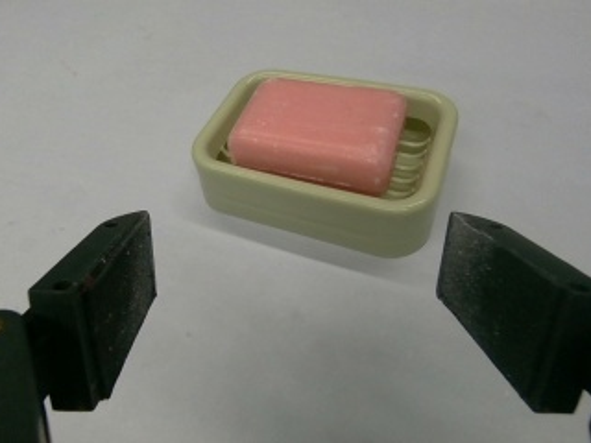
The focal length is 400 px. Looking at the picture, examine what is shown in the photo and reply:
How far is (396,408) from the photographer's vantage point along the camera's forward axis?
0.15 meters

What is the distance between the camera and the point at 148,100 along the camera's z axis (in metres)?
0.28

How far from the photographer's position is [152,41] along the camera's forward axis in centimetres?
33.1

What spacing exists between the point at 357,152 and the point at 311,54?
0.15 meters

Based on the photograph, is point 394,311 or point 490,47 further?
point 490,47

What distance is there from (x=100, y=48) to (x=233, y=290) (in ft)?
0.89

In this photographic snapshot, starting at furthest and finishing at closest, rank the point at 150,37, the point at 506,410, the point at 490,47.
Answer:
the point at 150,37, the point at 490,47, the point at 506,410

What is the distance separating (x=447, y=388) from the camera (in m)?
0.16

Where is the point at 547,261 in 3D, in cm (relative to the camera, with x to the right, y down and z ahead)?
(4.6, 0.7, 7.8)

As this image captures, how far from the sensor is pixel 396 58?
28.2 centimetres

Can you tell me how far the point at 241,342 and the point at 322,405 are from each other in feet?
0.14

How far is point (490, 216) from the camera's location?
0.20 meters

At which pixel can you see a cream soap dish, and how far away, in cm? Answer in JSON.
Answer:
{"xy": [316, 213], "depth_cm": 18.5}

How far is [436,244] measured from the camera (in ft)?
0.64

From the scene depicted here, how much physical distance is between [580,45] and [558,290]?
0.27 metres

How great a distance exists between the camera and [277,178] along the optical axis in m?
0.18

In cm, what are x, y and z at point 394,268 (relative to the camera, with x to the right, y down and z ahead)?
(4.5, 2.2, 18.9)

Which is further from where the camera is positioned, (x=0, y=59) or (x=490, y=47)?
(x=0, y=59)
